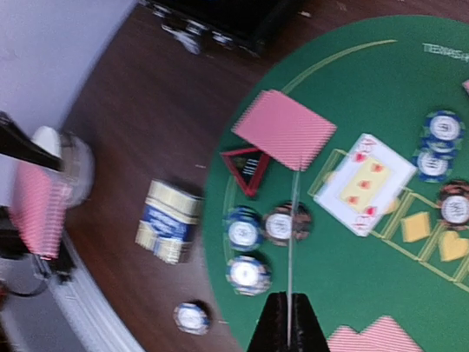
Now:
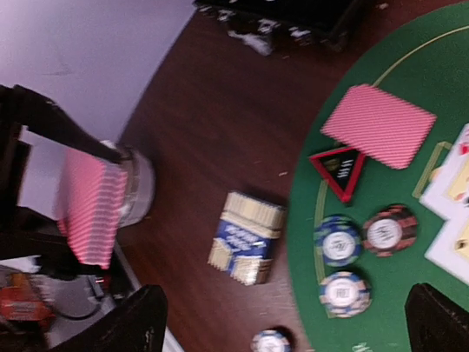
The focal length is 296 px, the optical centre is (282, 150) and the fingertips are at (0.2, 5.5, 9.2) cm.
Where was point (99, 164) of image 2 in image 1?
[45, 175]
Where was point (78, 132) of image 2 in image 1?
[22, 145]
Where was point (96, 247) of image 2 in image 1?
[47, 243]
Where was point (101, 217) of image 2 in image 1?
[50, 218]
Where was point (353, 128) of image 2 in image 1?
[259, 130]
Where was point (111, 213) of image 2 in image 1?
[58, 214]
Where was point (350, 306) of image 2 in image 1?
[253, 286]
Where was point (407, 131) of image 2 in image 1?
[307, 137]
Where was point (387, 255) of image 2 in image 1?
[284, 244]
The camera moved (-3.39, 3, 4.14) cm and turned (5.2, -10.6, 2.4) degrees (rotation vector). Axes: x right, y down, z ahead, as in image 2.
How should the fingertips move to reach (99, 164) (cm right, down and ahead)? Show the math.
Same point in image 1: (45, 175)
Lens distortion: too large to triangulate
Estimated depth ≈ 14.8 cm
Right of the camera ≈ -10.6 cm
Down from the camera ≈ 0.8 cm
From the fingertips = (right, down, depth) − fingertips = (-10.6, 0.8, 14.8) − (0.2, 5.5, 9.2) = (-10.8, -4.7, 5.6) cm
Between the fingers? no
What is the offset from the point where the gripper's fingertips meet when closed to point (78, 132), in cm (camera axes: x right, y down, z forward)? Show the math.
Same point in image 1: (22, 145)
Lens distortion: too large to triangulate
Estimated depth ≈ 15.3 cm
Right of the camera ≈ -12.7 cm
Down from the camera ≈ -1.1 cm
From the fingertips = (right, down, depth) − fingertips = (-12.7, -1.1, 15.3) − (0.2, 5.5, 9.2) = (-12.9, -6.6, 6.1) cm
Between the fingers? no
